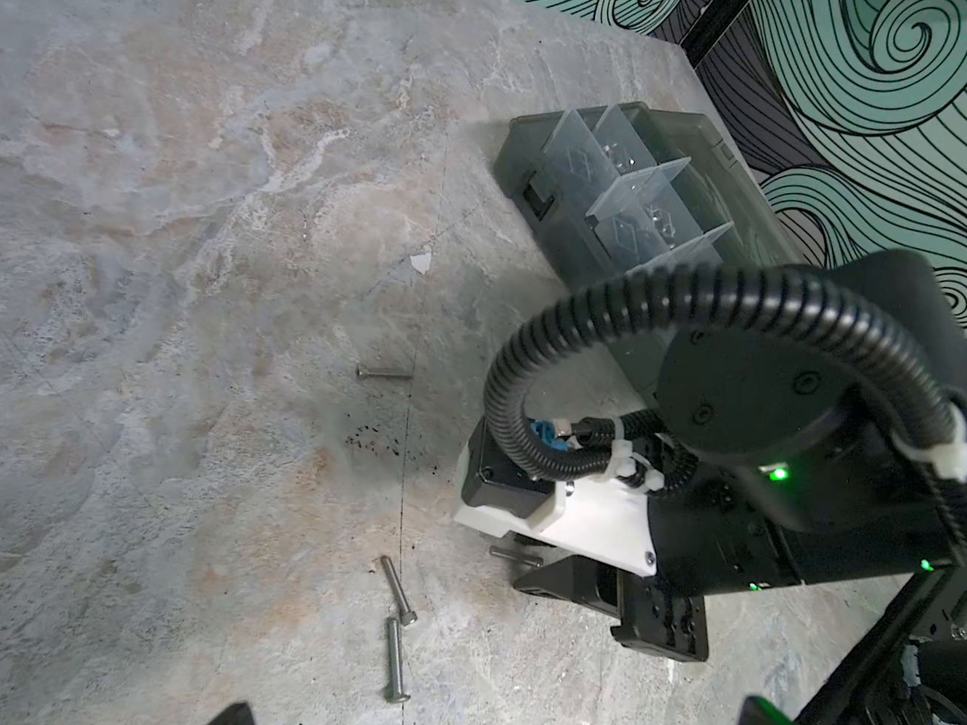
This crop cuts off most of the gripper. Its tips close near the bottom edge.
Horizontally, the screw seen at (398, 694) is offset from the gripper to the left.
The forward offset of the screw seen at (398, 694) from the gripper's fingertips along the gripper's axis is 10.6 centimetres.
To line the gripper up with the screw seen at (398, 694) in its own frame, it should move 5.1 centimetres to the left and 13.5 centimetres down.
